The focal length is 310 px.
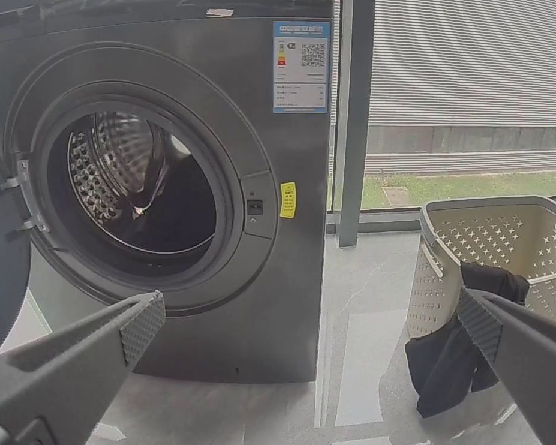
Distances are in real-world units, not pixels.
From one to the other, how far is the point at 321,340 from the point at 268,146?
22.97 inches

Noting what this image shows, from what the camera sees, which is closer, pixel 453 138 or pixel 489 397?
pixel 489 397

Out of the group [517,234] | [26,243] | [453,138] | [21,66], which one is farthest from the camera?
[453,138]

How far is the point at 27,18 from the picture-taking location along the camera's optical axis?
29.1 centimetres

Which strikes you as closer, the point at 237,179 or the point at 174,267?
the point at 237,179

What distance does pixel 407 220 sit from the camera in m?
1.146

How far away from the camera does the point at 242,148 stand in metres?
0.394

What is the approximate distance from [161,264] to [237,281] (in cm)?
14.8

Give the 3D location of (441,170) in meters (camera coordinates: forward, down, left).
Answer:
(1.098, -0.180, -0.630)

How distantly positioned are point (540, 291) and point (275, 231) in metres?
0.508

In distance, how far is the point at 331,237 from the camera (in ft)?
3.819

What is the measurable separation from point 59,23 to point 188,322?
1.689 feet

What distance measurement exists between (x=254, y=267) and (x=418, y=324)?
1.443 ft

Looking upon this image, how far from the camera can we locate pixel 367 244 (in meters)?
1.117

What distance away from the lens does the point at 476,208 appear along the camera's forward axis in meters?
0.665

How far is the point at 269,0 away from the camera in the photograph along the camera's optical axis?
285 mm

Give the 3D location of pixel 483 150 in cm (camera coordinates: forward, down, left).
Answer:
(105.2, -24.8, -80.9)

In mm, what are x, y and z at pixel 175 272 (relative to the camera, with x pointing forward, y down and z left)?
(521, 87, 169)

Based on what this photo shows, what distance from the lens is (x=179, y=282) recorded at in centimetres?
52.3

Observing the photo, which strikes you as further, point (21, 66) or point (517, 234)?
point (517, 234)

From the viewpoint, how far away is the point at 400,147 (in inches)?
41.34

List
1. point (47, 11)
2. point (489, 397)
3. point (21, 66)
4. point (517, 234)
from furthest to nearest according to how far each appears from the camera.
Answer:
1. point (517, 234)
2. point (489, 397)
3. point (21, 66)
4. point (47, 11)

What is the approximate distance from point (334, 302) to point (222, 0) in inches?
31.88
